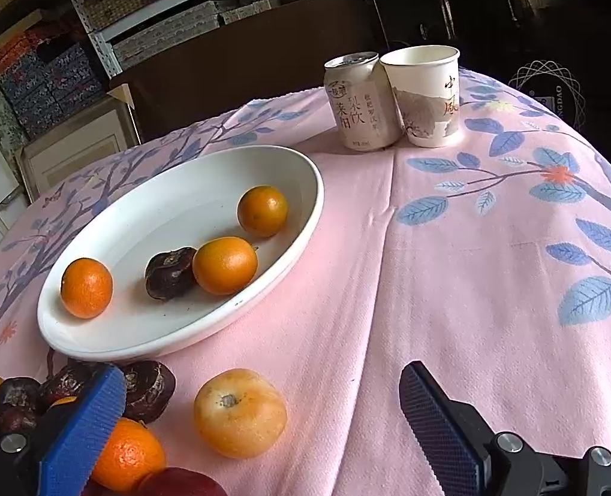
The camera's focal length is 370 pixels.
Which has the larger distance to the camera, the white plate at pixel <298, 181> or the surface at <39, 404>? white plate at pixel <298, 181>
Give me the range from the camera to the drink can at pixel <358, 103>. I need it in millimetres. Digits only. 319
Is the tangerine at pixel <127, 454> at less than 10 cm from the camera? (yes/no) no
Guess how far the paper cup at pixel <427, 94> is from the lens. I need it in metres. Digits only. 0.284
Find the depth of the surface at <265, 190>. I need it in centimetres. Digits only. 26.0
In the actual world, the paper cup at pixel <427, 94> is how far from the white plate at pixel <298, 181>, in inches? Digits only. 5.3
